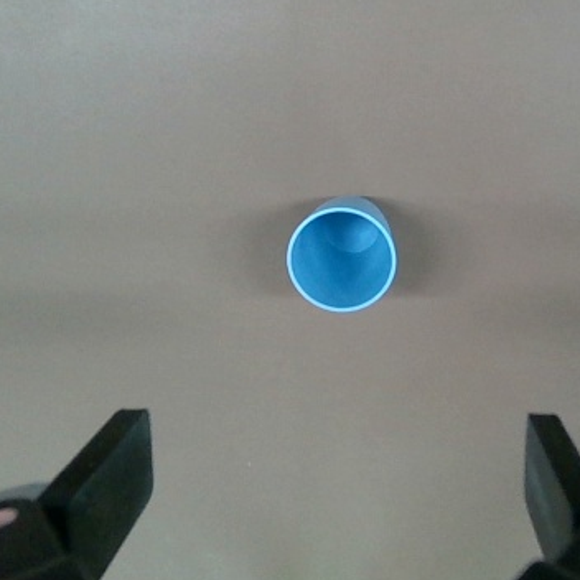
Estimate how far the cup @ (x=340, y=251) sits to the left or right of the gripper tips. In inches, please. Left by 1.0 in
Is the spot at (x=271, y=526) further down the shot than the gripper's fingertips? Yes
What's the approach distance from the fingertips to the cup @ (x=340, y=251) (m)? About 0.392 m
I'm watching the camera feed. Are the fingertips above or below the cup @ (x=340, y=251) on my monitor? Below
